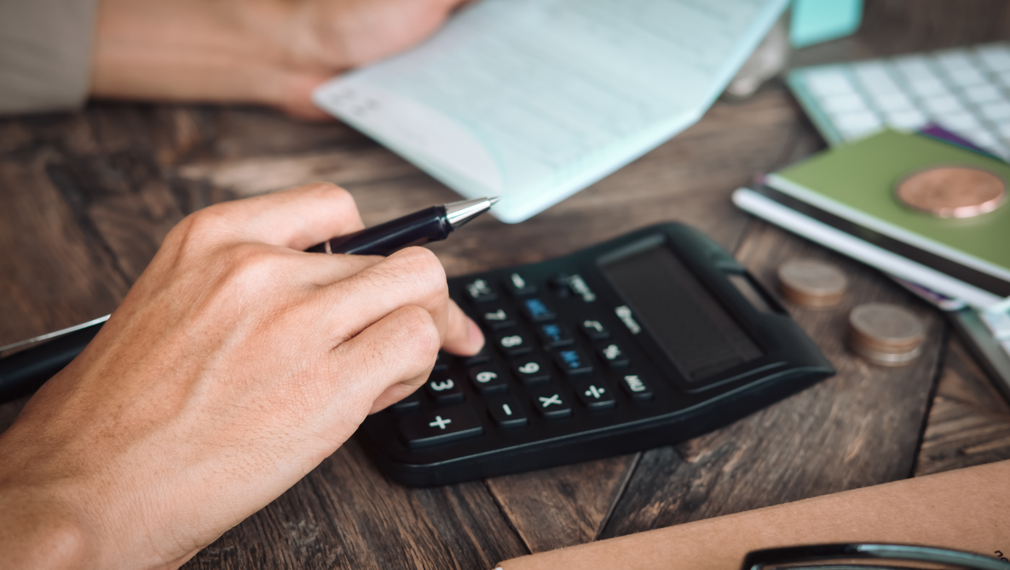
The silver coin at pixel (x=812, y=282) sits 33.5 cm from the camera.
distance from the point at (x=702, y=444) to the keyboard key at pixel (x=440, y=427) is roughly 7.7 cm
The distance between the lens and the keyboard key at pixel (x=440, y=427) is 26.6 cm.
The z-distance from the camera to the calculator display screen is 30.8 cm.
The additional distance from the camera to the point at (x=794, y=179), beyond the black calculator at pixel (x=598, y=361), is 7.9 cm.
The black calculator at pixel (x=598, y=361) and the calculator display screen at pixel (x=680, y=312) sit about 3.5 cm from each other.
